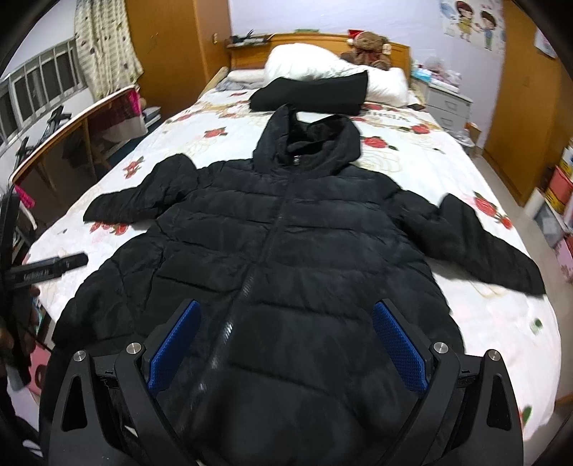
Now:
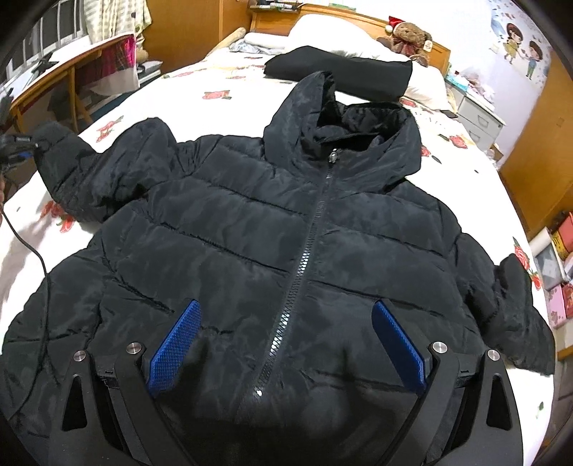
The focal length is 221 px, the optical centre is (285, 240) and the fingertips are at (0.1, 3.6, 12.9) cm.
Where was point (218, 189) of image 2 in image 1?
[227, 190]
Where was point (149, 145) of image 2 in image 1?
[181, 170]
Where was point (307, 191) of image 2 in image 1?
[282, 184]
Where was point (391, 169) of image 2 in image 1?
[336, 159]
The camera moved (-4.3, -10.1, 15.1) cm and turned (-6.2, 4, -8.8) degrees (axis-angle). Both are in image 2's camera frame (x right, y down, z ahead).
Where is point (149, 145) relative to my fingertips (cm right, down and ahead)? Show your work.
Same point in image 1: (181, 170)
Lens distortion: too large to triangulate
Depth by eye ≈ 22.5 cm
Right of the camera ≈ -17.4 cm
Down from the camera ≈ -12.2 cm
From the fingertips = (right, down, depth) - fingertips = (-17.4, -12.2, 22.5) - (0.1, 3.6, 12.9) = (-17.5, -15.8, 9.6) cm
Is that point where the fingertips would close? no
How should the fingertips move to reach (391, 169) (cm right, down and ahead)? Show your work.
Same point in image 1: (336, 159)
Lens distortion: too large to triangulate
Depth by eye ≈ 27.4 cm
Right of the camera ≈ 15.0 cm
Down from the camera ≈ -10.1 cm
From the fingertips = (right, down, depth) - fingertips = (15.0, -10.1, 27.4) - (0.1, 3.6, 12.9) = (14.9, -13.7, 14.5) cm
Is that point where the fingertips would close? no
